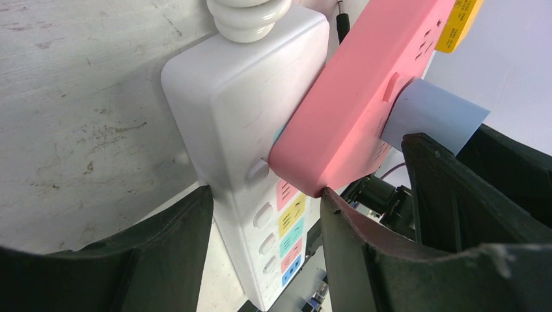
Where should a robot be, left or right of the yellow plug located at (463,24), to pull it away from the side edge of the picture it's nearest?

left

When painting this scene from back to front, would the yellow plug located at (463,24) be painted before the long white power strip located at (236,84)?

yes

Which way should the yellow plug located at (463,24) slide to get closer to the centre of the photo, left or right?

left

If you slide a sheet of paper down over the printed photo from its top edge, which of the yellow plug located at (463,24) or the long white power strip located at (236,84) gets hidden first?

the yellow plug

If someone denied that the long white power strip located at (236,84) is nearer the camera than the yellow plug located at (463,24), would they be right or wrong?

wrong

